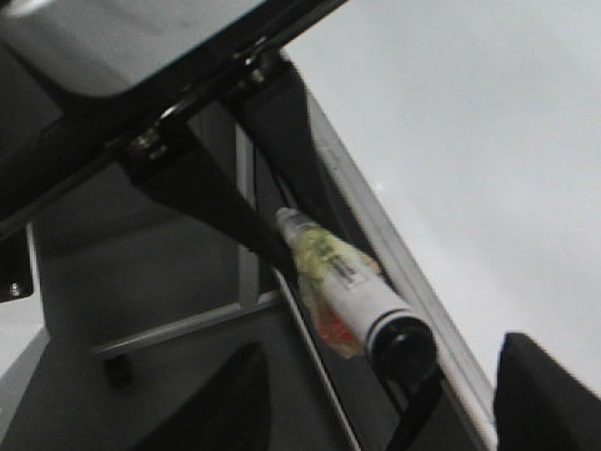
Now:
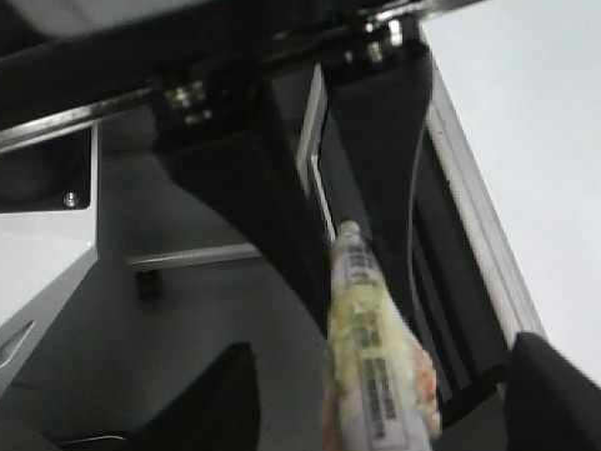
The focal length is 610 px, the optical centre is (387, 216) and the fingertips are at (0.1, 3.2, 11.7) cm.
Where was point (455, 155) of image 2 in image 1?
[352, 184]
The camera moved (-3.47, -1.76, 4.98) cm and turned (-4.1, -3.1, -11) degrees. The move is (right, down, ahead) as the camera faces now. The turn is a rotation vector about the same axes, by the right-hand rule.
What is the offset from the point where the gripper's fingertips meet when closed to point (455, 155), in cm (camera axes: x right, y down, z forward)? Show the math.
Same point in image 1: (352, 184)
Lens distortion: small
Without the rotation = (352, 184) rotated by (4.1, 3.1, 11) degrees = (396, 137)
Shift in x = 396 - 455 = -59 px
Pixels from centre = 396 - 387 = 9 px
Depth = (focal length * move right - pixels from centre * move ahead) / shift = (610 * (-3.47) - 9 * 4.98) / (-59) = (-2116.7 - 44.82) / (-59) = -2161.52 / (-59) = 36.6 cm
Right of the camera = (x - centre x) * depth / focal length = (455 - 387) * 36.6 / 610 = 4.1 cm
Down from the camera = (y - centre y) * depth / focal length = (155 - 216) * 36.6 / 610 = -3.7 cm
Offset = (right, down, depth) - fingertips = (4.1, -3.7, 36.6) - (0.1, 3.2, 11.7) = (4.0, -6.9, 24.9) cm
Between the fingers? no
